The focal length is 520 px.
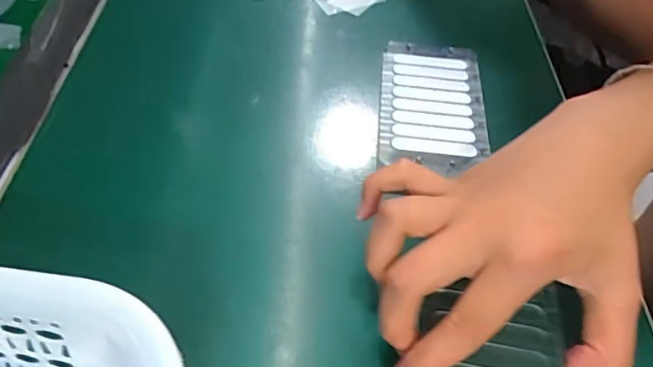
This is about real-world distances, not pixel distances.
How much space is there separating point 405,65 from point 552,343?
0.203 m

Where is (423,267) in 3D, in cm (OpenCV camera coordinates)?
(4.1, 3.5, 21.8)

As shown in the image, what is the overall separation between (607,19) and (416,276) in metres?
0.424

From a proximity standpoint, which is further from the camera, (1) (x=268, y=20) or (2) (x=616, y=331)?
(1) (x=268, y=20)

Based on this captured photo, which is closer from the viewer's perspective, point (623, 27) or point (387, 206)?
point (387, 206)

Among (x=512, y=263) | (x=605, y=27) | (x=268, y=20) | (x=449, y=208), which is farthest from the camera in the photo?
(x=605, y=27)

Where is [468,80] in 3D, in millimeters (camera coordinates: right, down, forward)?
(98, -71, 358)

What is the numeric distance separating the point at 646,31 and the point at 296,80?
0.375m

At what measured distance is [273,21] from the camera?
414 millimetres

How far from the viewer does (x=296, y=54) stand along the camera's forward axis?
0.396 metres

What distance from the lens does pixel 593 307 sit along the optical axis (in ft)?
0.737

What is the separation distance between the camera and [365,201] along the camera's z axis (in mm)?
259

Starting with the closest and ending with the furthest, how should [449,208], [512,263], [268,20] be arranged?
[512,263]
[449,208]
[268,20]

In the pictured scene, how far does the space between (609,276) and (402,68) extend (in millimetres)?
195

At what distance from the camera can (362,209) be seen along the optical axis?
0.859 ft

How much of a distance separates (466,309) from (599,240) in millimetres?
64

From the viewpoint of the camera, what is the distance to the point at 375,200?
0.844ft

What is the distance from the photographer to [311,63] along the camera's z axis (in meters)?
0.394

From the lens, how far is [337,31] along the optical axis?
1.316ft

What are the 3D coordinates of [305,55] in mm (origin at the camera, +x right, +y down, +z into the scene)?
(-16, -97, 394)

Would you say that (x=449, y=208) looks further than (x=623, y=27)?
No

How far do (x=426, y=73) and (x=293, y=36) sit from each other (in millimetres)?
110

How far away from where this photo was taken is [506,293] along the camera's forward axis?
0.214 m
